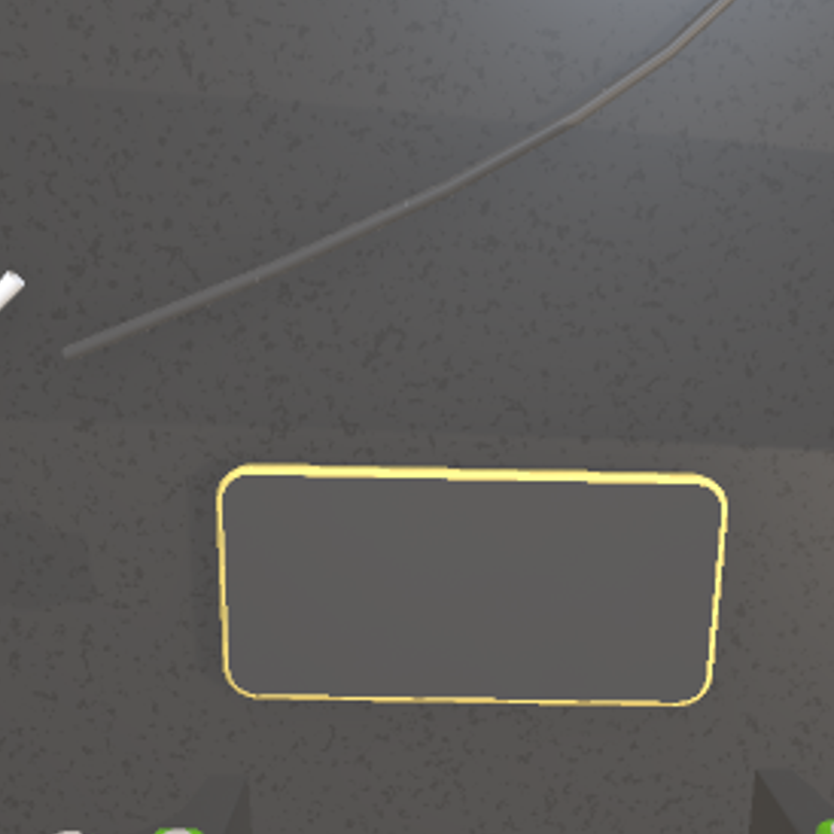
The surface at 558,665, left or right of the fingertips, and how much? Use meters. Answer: right by 0.024 m
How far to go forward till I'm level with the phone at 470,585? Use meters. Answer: 0.103 m
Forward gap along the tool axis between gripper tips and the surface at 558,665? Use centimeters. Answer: 10.2 cm
